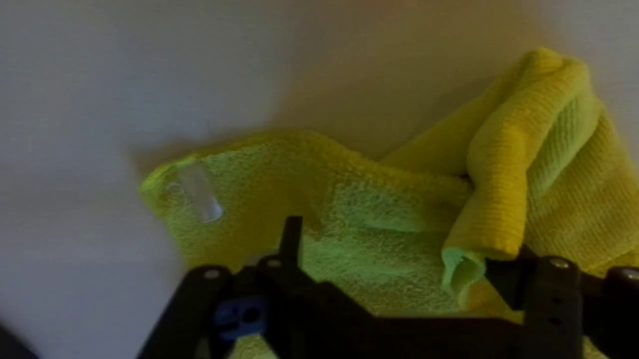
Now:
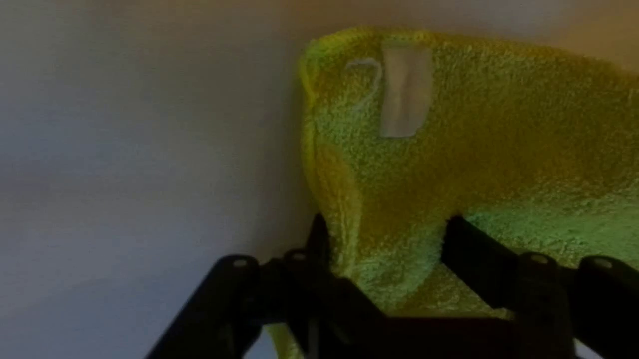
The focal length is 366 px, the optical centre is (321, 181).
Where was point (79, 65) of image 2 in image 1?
[13, 167]
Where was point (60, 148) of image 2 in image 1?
[26, 210]
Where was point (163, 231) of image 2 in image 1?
[86, 248]
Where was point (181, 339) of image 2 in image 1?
on the gripper
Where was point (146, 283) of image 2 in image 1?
[91, 276]
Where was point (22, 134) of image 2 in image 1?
[10, 206]
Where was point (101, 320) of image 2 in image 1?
[82, 296]
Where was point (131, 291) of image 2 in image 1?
[87, 281]
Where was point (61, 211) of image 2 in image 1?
[41, 242]
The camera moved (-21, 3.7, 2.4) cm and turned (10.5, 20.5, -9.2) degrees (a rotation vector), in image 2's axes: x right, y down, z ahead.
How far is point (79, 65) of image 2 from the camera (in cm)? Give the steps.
Same point in image 1: (13, 167)
Lens distortion: small
Without the rotation = (13, 167) rotated by (-10.5, -20.5, 9.2) degrees = (-319, 155)
Disparity in x = -319 − 79 = -398 px
Pixels from centre = -319 − 321 = -640 px
Depth = (focal length × move right − pixels from centre × move ahead) ÷ disparity = (366 × (-21) − (-640) × 2.4) ÷ (-398) = (-7686 − (-1536)) ÷ (-398) = -6150 ÷ (-398) = 15.5 cm
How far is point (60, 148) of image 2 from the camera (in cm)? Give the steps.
Same point in image 1: (26, 210)
Lens distortion: small
Without the rotation = (26, 210) rotated by (-10.5, -20.5, 9.2) degrees = (-321, 224)
Disparity in x = -321 − 60 = -381 px
Pixels from centre = -321 − 321 = -642 px
Depth = (focal length × move right − pixels from centre × move ahead) ÷ disparity = (366 × (-21) − (-642) × 2.4) ÷ (-381) = (-7686 − (-1540.8)) ÷ (-381) = -6145.2 ÷ (-381) = 16.1 cm
